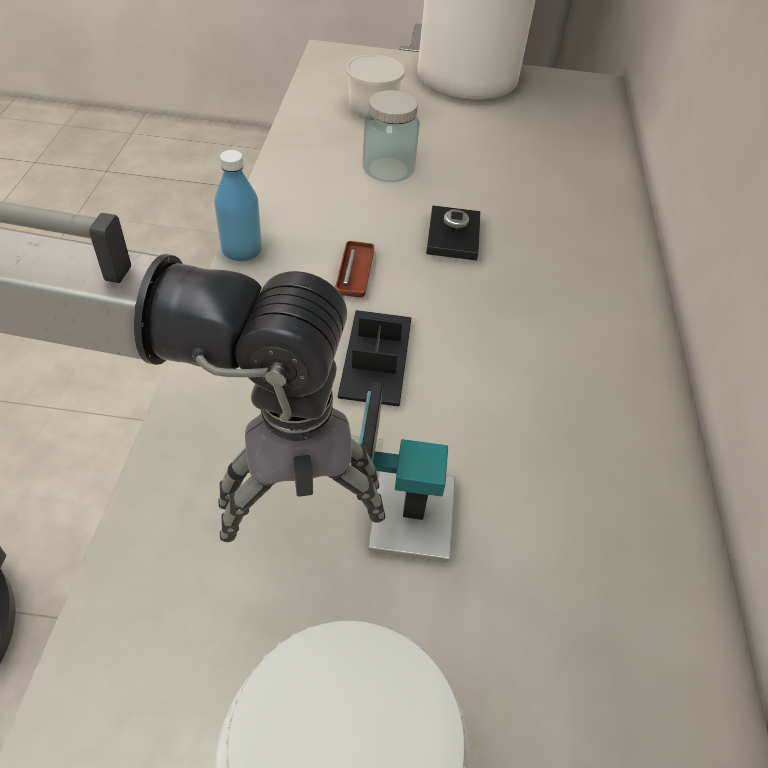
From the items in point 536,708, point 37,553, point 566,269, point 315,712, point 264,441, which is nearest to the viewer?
point 315,712

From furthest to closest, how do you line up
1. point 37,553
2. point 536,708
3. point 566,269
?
point 37,553, point 566,269, point 536,708

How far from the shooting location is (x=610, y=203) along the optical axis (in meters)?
1.368

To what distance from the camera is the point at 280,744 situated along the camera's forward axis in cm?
47.4

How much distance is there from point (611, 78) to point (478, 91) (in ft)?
1.246

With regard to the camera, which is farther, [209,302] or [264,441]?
[264,441]

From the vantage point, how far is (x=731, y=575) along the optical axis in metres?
0.865

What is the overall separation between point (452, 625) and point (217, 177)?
2488 mm

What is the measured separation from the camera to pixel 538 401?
3.372 feet

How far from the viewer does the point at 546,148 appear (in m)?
1.485

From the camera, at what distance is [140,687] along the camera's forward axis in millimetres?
737

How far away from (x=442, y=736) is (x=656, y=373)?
751 millimetres

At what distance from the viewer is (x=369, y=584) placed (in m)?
0.827

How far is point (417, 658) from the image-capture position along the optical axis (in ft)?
1.697

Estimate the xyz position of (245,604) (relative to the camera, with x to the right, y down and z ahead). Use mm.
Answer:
(-158, 252, 802)

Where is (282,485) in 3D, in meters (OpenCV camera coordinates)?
(-0.131, 0.131, 0.908)

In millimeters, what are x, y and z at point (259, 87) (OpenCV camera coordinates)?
(-536, -1275, 3023)

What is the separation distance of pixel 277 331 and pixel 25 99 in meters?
3.366

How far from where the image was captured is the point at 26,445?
198.5 cm

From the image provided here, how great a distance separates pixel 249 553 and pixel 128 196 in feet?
7.548

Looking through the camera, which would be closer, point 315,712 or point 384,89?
point 315,712

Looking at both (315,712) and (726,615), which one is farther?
(726,615)

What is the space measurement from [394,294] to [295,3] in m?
2.108
